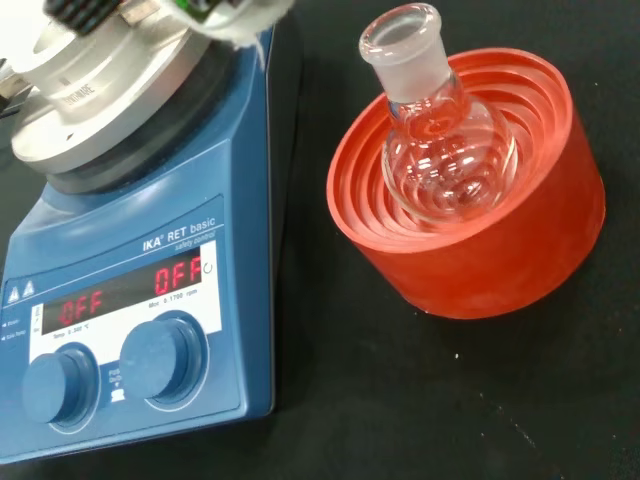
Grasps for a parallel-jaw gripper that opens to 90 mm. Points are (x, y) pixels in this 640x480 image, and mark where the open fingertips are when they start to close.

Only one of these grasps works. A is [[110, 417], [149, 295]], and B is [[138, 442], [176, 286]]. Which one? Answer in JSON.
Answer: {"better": "B", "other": "slips"}

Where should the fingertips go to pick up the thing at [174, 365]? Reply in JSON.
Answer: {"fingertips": [[141, 427], [178, 298]]}

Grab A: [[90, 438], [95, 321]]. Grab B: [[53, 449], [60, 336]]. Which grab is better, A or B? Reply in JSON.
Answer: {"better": "B", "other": "slips"}

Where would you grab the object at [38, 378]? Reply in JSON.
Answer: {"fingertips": [[42, 448], [73, 332]]}

